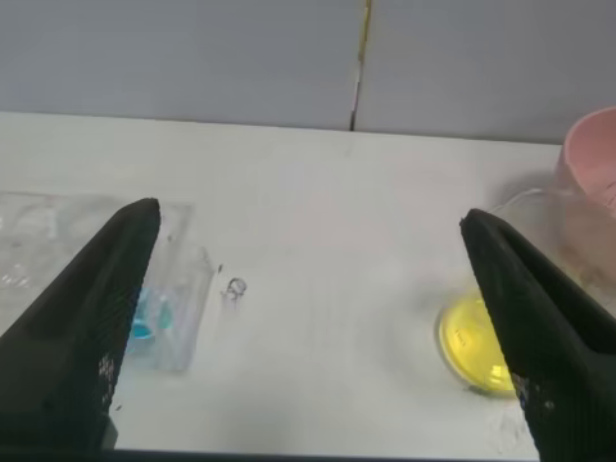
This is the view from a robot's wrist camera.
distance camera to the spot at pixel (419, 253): 32.9 centimetres.
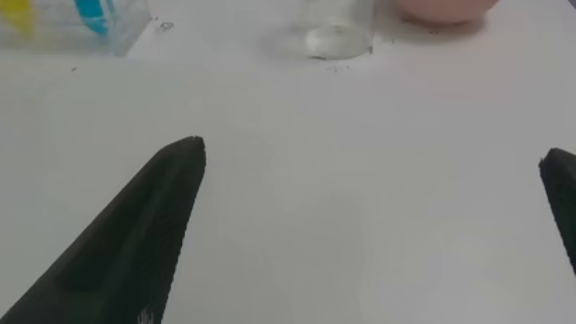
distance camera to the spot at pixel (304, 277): 25.3 centimetres.
